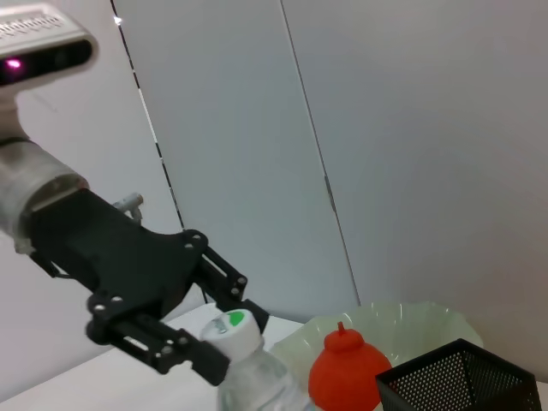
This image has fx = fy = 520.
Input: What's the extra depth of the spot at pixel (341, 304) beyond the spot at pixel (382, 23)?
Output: approximately 18.1 centimeters
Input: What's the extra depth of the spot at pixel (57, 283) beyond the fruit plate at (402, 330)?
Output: approximately 25.9 centimeters
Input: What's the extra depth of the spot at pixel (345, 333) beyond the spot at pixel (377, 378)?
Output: approximately 16.0 centimeters
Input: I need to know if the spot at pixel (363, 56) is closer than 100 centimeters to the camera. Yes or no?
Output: yes
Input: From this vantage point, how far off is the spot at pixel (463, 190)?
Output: approximately 50.0 centimeters
